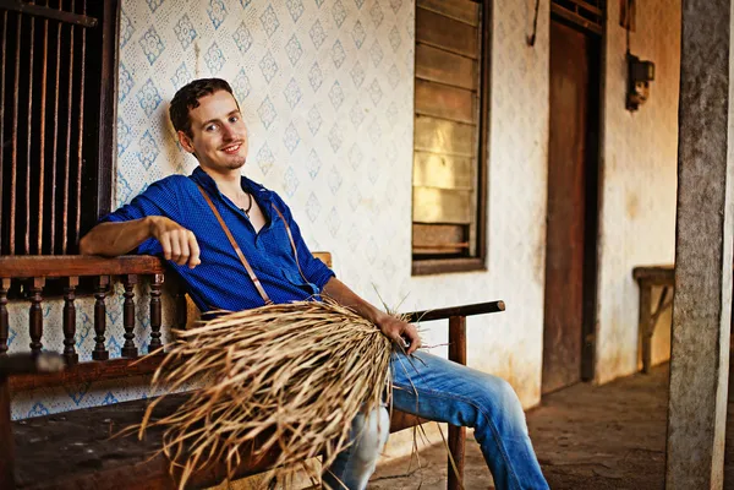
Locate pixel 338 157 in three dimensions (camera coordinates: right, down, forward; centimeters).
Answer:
(-12, -36, 324)

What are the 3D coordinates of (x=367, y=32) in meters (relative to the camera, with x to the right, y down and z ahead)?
(0.00, -0.92, 3.37)

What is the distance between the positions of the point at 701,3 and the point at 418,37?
1.48 meters

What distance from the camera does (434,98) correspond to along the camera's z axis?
388cm

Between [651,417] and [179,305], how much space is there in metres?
3.19

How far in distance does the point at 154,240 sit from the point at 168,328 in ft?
1.40

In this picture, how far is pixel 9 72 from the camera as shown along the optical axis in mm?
2152

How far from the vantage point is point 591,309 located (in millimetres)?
5535

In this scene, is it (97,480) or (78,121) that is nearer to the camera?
(97,480)

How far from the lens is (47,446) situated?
1.83m

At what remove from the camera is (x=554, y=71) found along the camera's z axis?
499 cm

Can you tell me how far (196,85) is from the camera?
95.6 inches

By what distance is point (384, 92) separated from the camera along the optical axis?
3.48 metres

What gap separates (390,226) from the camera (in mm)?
3559

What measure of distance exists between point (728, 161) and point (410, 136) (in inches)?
59.1

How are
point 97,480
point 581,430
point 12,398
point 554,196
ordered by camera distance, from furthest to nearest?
point 554,196 > point 581,430 > point 12,398 > point 97,480

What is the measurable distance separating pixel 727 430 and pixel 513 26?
249 centimetres

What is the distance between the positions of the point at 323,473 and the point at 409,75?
83.7 inches

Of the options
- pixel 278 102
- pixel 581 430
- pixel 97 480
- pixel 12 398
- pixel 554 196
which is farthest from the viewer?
pixel 554 196

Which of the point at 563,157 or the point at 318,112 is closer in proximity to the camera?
the point at 318,112

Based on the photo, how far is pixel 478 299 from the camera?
13.8 feet

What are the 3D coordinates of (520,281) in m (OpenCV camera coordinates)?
(0.90, 0.21, 4.56)

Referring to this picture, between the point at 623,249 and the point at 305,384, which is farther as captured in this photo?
the point at 623,249
